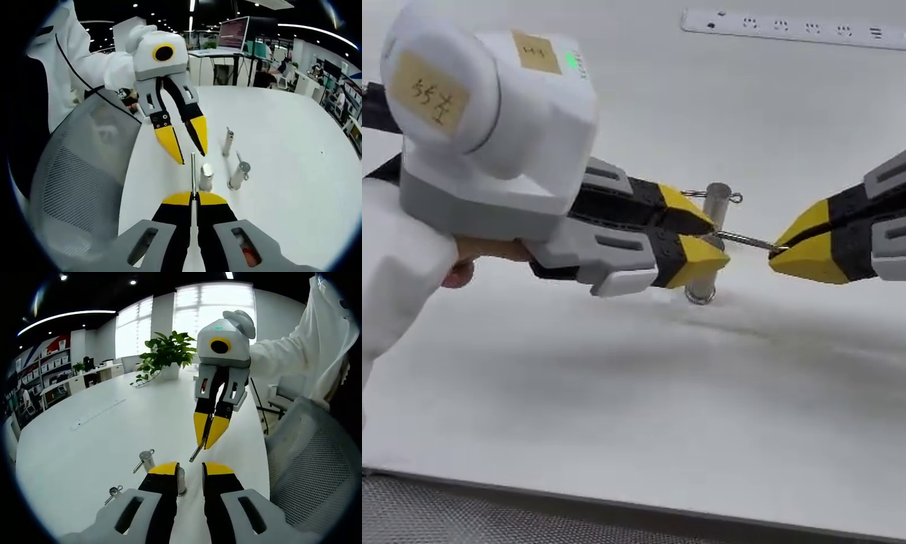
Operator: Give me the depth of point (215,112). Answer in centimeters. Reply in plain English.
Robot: The distance between the lens and point (215,112) is 37.4cm.
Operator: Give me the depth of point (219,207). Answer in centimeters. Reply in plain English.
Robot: The distance between the lens and point (219,207) is 7.7cm.
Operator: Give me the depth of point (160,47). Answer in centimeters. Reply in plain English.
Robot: The distance between the lens and point (160,47) is 10.6cm.
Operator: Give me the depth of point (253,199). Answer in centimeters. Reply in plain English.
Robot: The distance between the lens and point (253,199) is 17.5cm.
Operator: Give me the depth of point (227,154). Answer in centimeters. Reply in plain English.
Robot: The distance between the lens and point (227,154) is 24.7cm.
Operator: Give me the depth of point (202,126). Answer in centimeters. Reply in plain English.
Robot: The distance between the lens and point (202,126) is 14.6cm.
